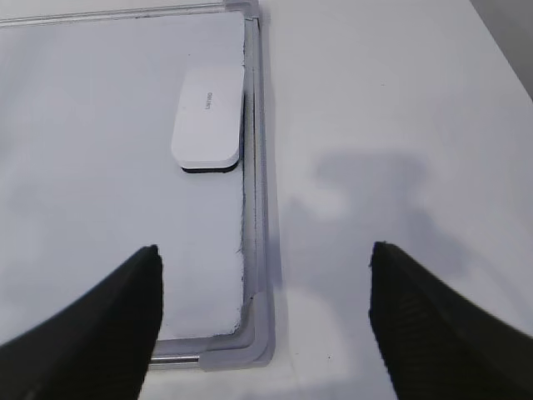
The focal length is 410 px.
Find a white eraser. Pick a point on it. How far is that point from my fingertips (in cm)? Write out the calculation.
Where the fingertips would meet: pixel (264, 270), depth ≈ 12.1 cm
White eraser: pixel (206, 137), depth ≈ 36.7 cm
Forward = object depth - fingertip depth = 36.7 - 12.1 = 24.6 cm
Right of the fingertips ≈ -5.5 cm
Down from the fingertips ≈ -6.8 cm
Total distance = sqrt(forward^2 + right^2 + down^2) = sqrt(24.6^2 + (-5.5)^2 + (-6.8)^2) = 26.1 cm
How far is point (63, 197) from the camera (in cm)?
36.7
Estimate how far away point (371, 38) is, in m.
0.492
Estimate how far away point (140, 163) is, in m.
0.386
